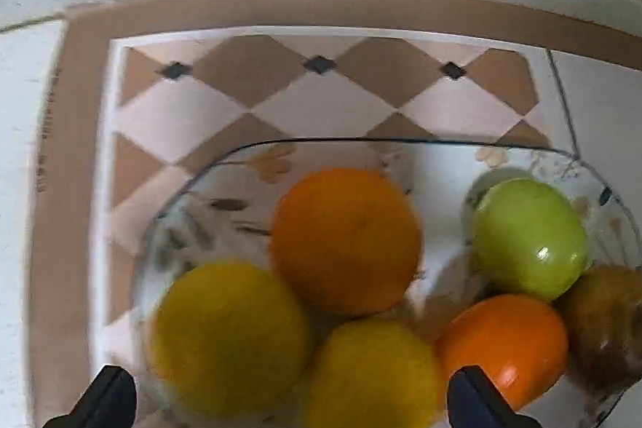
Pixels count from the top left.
1. Which side of the yellow lemon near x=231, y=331 needs a block so the green apple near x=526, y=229 can't slide sideways into it, right or left, from the camera's view?
right
2. Which side of the yellow lemon, left or right, should a spoon go if it must sit between the yellow lemon and the green apple in the picture?
right
3. Reading the picture downward from its upper edge, which comes last, the dark brown fruit near x=611, y=311 or the green apple?
the dark brown fruit
4. If the image were mirrored left to right before planning, on which side, left or right, would the dark brown fruit near x=611, y=311 appear?
left
